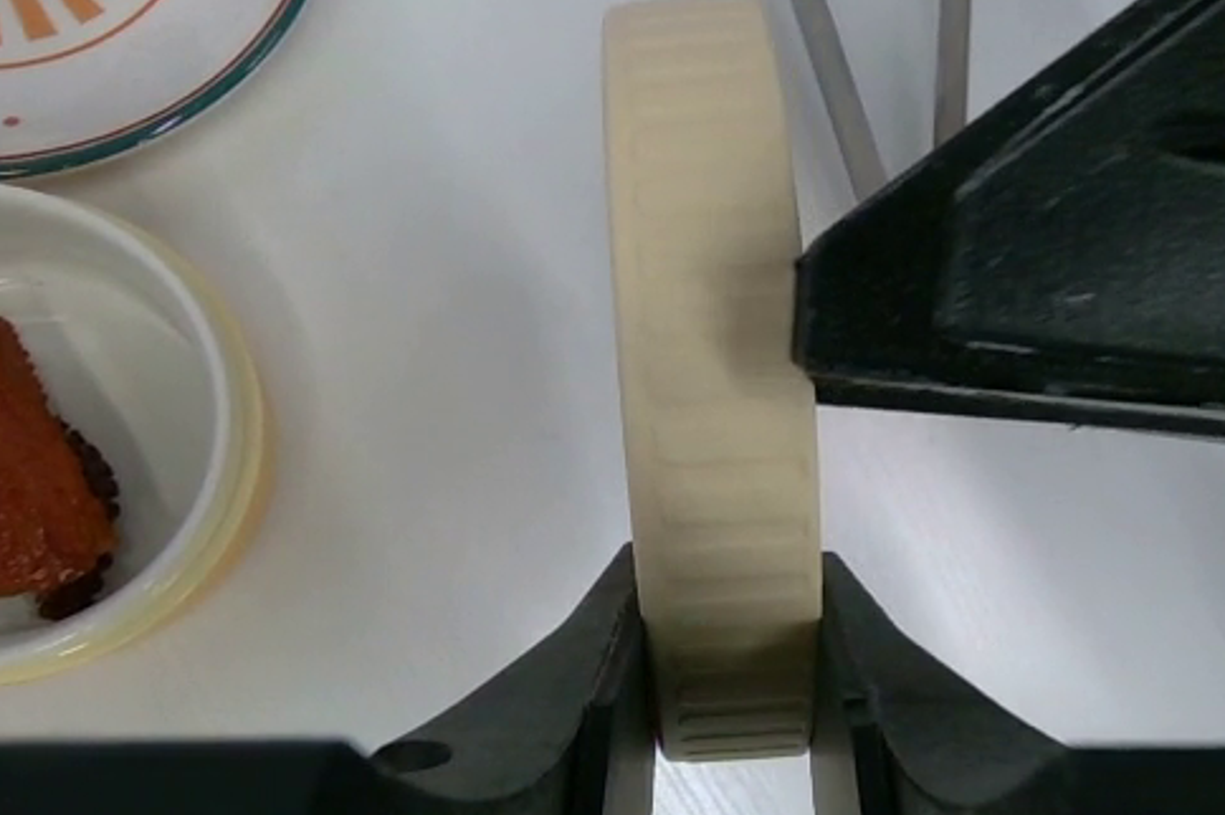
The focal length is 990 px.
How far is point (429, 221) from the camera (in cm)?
30.3
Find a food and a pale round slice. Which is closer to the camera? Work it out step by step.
Food: at (29, 492), depth ≈ 22.3 cm
Pale round slice: at (720, 436), depth ≈ 10.5 cm
Depths: 10.5 < 22.3
Closer to the camera: pale round slice
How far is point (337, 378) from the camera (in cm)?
28.9
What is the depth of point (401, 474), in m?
0.291
